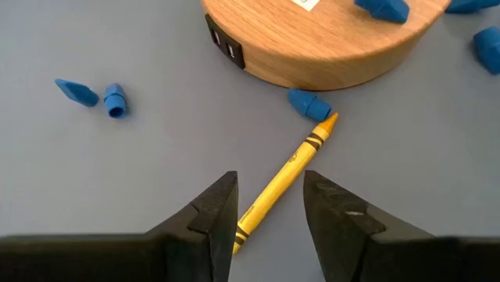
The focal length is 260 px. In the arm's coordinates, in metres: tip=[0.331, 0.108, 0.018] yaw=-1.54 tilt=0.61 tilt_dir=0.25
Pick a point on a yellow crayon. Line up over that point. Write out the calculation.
Yellow crayon: pixel (292, 168)
Going straight down, the gripper lands at: (276, 187)
Gap right in the picture ≈ 0.008 m
Gap up in the picture ≈ 0.010 m
Picture right, in the arm's axes = (cos(yaw), sin(yaw)) = (cos(-1.54), sin(-1.54)) = (0.031, -1.000)
Picture up, in the arm's axes = (-sin(yaw), cos(yaw)) = (1.000, 0.031)
Move = gap right * picture right + gap up * picture up = 0.008 * (0.031, -1.000) + 0.010 * (1.000, 0.031) = (0.010, -0.008) m
Goal = tip + move = (0.331, 0.108) + (0.010, -0.008) = (0.341, 0.100) m
Distance to move = sqrt(0.010^2 + (-0.008)^2) = 0.013 m
Lined up before the move (within 0.02 m)? 0.013 < 0.02, so yes
